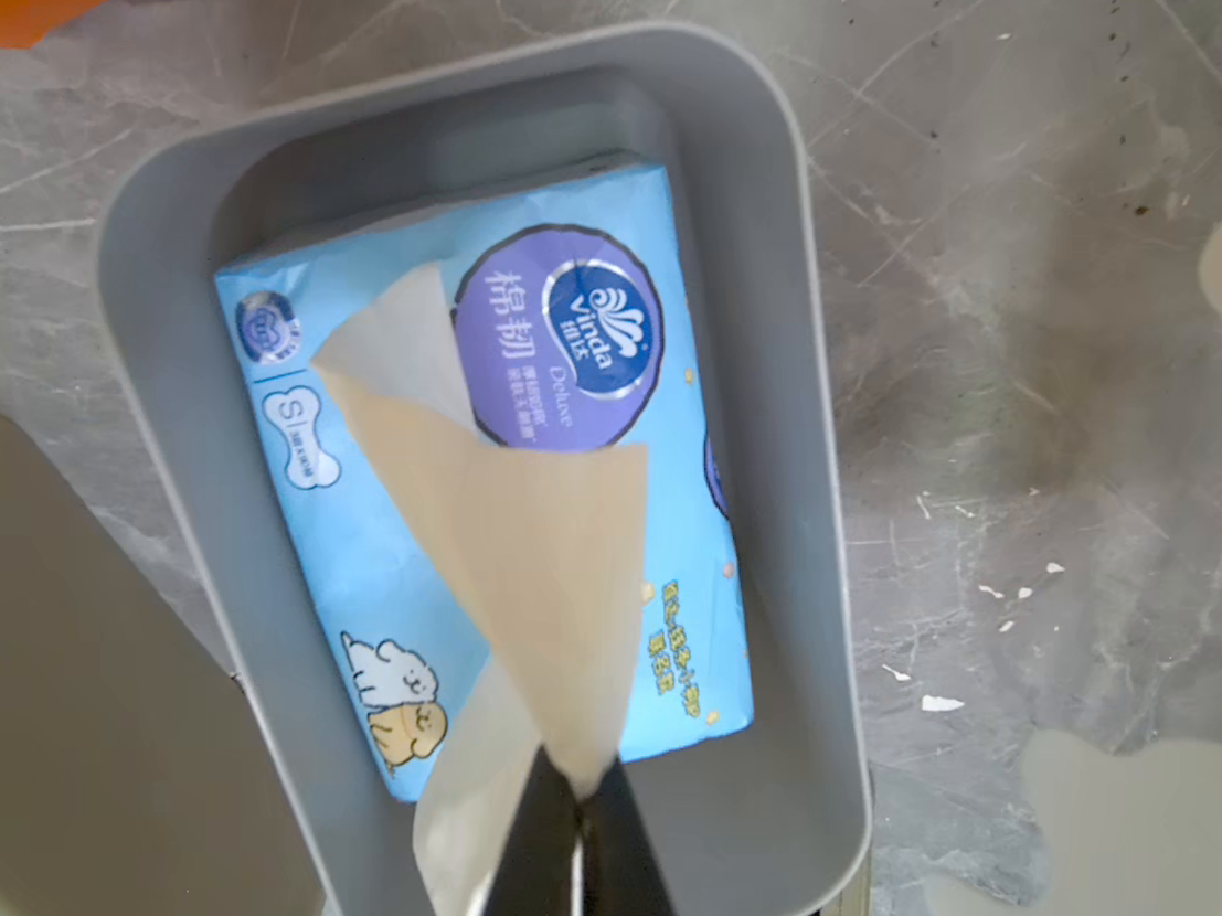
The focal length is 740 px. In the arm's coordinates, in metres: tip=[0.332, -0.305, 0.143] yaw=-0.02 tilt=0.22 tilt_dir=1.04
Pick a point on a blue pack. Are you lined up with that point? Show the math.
Blue pack: at (563, 277)
Going straight down, the gripper lands at: (516, 413)
Error right in the picture ≈ 0.007 m
Error up in the picture ≈ 0.050 m
Picture right, in the arm's axes = (cos(yaw), sin(yaw)) = (cos(-0.02), sin(-0.02)) = (1.000, -0.020)
Picture up, in the arm's axes = (-sin(yaw), cos(yaw)) = (0.020, 1.000)
Move = error right × picture right + error up × picture up = 0.007 × (1.000, -0.020) + 0.050 × (0.020, 1.000) = (0.008, 0.050) m
New position = tip + move = (0.332, -0.305) + (0.008, 0.050) = (0.340, -0.255) m
Length of the move = √(0.008² + 0.050²) = 0.051 m
Lined up (within 0.02 m)? 0.051 ≥ 0.02, so no
